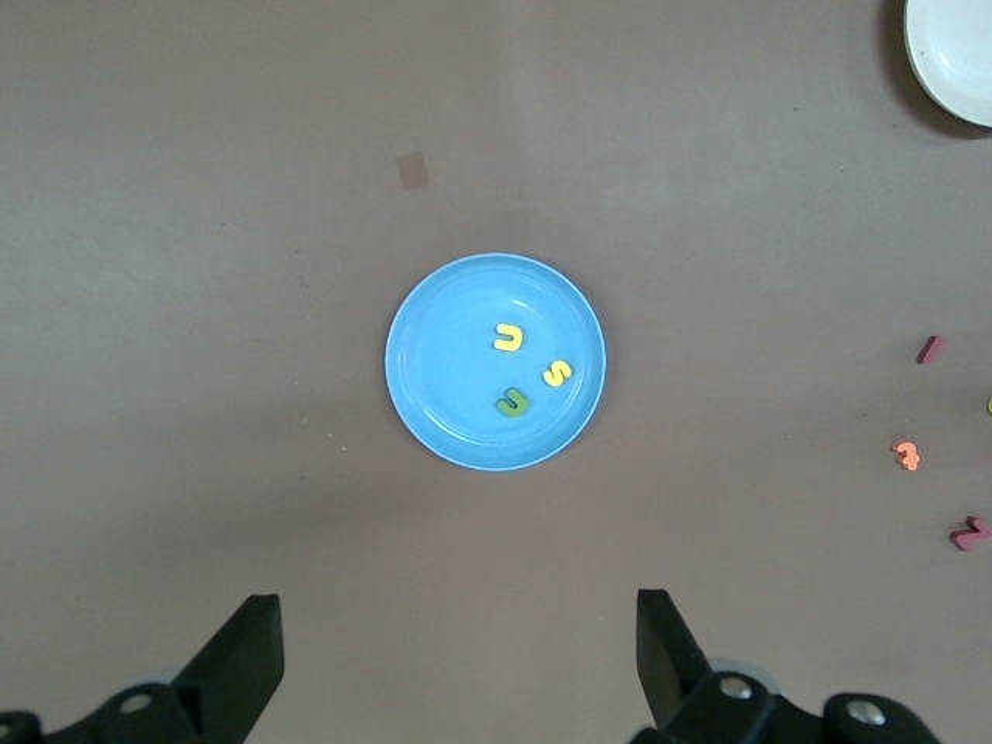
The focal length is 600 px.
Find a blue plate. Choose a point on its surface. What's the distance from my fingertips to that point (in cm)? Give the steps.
Where the fingertips would meet: at (463, 605), depth: about 16.4 cm
Blue plate: at (450, 378), depth: about 55.9 cm
Ahead = object depth - fingertip depth = 55.9 - 16.4 = 39.5 cm
Right of the fingertips: about -3.7 cm
Down from the fingertips: about -6.2 cm
Straight-line distance = sqrt(ahead^2 + right^2 + down^2) = sqrt(39.5^2 + (-3.7)^2 + (-6.2)^2) = 40.2 cm
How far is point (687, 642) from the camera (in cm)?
12.2
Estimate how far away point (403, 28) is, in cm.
51.3
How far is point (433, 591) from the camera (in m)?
0.604
